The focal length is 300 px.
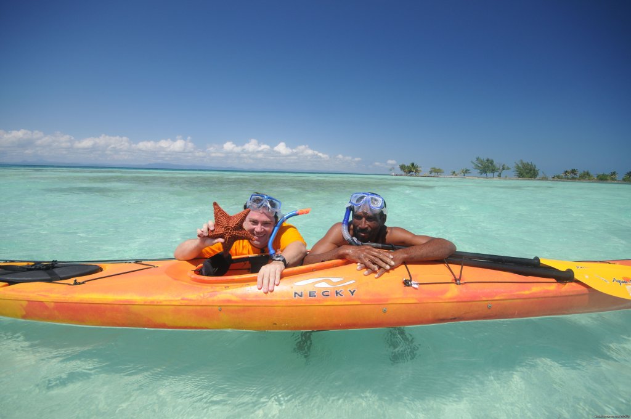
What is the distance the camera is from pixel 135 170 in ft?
238

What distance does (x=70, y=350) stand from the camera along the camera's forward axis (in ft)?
10.2

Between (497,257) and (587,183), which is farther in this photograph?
(587,183)

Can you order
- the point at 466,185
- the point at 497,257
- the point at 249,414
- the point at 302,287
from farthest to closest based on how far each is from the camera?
the point at 466,185 → the point at 497,257 → the point at 302,287 → the point at 249,414

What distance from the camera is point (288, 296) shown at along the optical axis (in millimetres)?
2885

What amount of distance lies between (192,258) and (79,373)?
140 centimetres

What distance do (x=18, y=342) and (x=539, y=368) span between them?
17.7 feet

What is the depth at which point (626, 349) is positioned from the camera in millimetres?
3234

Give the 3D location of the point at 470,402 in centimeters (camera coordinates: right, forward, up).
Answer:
(133, 257, -166)

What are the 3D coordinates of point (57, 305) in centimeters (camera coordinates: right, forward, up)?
(-258, 299, -96)

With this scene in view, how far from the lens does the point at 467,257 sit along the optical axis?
348 centimetres

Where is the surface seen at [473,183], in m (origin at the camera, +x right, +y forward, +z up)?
(21.68, 40.97, 3.59)

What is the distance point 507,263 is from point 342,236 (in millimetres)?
1925

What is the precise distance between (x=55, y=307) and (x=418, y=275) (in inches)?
146

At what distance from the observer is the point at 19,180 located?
23.0m

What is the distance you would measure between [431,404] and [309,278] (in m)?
1.51

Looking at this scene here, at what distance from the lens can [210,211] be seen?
1198cm

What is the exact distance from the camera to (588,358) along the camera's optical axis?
122 inches

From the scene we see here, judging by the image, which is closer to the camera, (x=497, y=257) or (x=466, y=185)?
(x=497, y=257)

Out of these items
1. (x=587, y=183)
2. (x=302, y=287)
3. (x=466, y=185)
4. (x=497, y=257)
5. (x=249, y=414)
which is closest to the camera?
(x=249, y=414)

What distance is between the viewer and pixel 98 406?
2.47 m

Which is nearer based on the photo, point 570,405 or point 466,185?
point 570,405

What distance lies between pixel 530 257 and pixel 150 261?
8.19 metres
